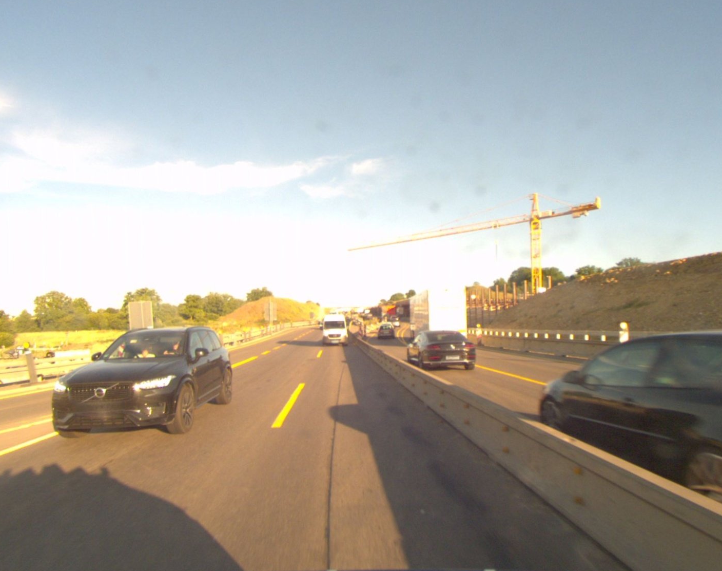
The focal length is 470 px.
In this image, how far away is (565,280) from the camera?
44279mm

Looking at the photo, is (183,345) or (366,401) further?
(366,401)

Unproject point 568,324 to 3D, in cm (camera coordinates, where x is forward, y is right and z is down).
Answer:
(3210, 1371, 273)

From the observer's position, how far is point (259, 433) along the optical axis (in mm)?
7445

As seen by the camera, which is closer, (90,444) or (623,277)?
(90,444)

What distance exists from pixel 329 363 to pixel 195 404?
563 inches

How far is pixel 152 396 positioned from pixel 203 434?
1516 millimetres

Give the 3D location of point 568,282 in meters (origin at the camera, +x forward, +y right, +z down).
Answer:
(43.95, 18.58, -0.10)

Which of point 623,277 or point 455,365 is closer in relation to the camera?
point 455,365

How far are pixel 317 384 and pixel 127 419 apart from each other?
26.9 feet

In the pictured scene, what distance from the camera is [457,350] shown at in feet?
45.5

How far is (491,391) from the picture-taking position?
11672 mm

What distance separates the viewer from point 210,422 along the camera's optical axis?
8567 mm

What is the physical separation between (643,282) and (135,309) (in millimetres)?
30720

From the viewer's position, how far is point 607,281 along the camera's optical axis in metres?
35.4

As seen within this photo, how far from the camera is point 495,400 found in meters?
10.3

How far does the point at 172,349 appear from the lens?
830 centimetres

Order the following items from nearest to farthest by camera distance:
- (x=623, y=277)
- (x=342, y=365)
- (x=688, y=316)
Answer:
(x=342, y=365) < (x=688, y=316) < (x=623, y=277)

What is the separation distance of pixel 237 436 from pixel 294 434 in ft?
3.08

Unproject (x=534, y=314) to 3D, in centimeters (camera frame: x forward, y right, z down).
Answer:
(4069, 1457, 264)

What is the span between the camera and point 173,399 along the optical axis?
21.7ft

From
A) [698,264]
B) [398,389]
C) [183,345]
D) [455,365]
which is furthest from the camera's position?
[698,264]

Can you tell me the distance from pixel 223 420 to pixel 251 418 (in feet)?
1.80
